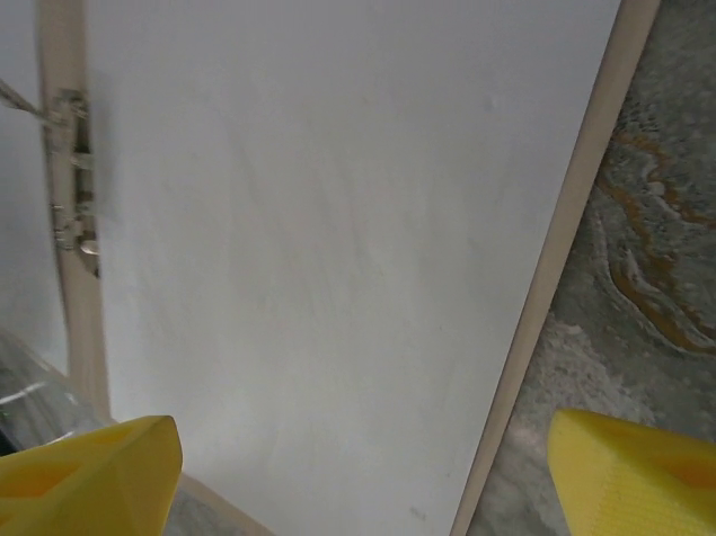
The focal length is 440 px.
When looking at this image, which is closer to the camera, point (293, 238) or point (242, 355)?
point (293, 238)

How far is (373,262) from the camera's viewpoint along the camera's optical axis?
15.1cm

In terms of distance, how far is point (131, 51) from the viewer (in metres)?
0.194

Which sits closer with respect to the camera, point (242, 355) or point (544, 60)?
point (544, 60)

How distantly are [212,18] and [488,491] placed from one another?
0.197 m

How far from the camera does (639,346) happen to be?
0.114 m

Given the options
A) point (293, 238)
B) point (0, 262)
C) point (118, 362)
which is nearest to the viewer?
point (293, 238)

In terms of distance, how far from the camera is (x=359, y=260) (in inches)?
6.04

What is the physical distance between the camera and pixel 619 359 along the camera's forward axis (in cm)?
11.7

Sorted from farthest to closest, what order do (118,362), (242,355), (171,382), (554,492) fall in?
(118,362) → (171,382) → (242,355) → (554,492)

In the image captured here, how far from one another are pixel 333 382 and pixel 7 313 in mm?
319

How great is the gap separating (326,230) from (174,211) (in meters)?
0.087

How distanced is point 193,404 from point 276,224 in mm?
120

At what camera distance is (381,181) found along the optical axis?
142 mm

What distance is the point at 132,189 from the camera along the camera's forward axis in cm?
21.6

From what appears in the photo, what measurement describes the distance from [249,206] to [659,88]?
0.137 meters

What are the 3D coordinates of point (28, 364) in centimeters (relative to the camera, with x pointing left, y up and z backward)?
(26.1, -7.7, -34.7)

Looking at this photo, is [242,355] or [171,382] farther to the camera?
[171,382]

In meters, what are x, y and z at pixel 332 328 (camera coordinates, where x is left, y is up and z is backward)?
(0.010, -0.023, -0.167)

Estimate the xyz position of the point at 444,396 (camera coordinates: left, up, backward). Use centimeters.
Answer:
(-2.9, -4.3, -14.8)

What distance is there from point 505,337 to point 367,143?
0.244 feet

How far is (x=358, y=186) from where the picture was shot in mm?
147

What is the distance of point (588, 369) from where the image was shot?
0.122m
